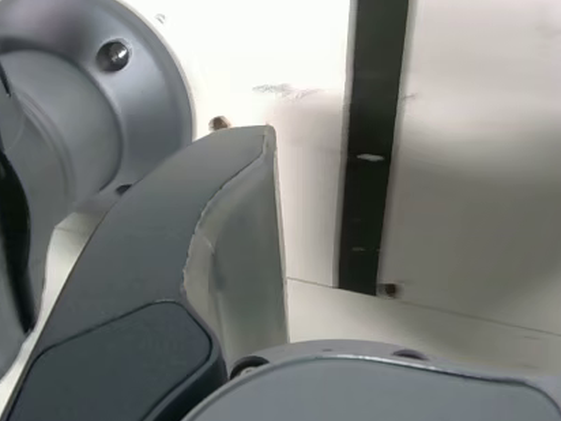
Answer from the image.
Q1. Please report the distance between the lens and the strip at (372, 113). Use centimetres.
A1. Somewhere near 20.0 centimeters.

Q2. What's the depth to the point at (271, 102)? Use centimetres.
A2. I'd estimate 20.9 centimeters.

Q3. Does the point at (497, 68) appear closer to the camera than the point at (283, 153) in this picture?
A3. yes

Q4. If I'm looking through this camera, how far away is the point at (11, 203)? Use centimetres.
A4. 16.3 centimeters.

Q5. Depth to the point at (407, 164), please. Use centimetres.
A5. Estimated at 20.6 centimeters.

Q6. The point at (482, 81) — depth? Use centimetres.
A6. Estimated at 18.2 centimeters.

